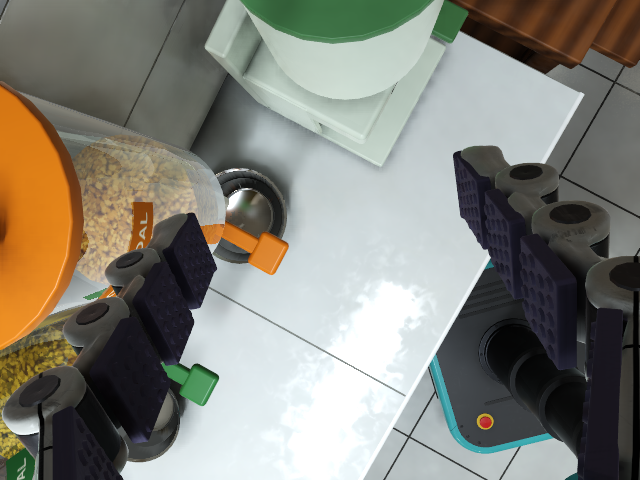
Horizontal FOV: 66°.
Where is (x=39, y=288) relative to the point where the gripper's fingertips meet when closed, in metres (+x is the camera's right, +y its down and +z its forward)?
(-0.144, 0.027, 0.102)

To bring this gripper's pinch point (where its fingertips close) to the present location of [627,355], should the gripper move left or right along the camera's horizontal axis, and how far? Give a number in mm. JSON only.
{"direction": "right", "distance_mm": 42}

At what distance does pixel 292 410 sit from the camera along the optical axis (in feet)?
2.980

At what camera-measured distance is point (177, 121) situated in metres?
0.786

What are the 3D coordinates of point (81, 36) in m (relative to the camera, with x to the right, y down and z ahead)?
(-0.234, -0.200, 0.488)

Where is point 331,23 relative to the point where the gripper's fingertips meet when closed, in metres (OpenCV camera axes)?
(0.006, -0.158, 0.219)

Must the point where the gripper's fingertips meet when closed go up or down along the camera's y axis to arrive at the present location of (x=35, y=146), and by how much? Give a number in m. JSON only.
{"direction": "up", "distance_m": 0.044}

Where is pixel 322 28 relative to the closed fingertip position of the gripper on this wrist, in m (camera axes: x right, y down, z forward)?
(-0.001, -0.155, 0.220)

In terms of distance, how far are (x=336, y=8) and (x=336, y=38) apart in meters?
0.022

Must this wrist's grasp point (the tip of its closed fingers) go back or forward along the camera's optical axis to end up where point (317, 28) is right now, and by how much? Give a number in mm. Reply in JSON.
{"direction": "forward", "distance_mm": 220}

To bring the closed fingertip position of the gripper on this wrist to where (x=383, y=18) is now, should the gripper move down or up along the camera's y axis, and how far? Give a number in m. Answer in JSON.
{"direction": "up", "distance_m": 0.160}

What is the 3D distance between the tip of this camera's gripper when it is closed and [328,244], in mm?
734

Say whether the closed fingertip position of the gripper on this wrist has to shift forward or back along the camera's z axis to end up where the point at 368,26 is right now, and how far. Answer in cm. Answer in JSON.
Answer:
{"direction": "forward", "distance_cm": 21.7}

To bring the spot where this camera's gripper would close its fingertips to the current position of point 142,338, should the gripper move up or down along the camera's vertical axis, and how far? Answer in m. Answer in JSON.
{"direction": "down", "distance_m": 0.025}

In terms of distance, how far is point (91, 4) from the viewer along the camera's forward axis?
0.478 metres

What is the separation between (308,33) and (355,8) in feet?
0.127

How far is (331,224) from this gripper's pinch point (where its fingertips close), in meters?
0.732

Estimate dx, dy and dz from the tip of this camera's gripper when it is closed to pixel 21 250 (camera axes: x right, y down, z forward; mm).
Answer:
(-153, 8, 101)

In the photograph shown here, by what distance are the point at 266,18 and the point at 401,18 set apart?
10.0cm

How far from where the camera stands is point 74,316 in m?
0.118
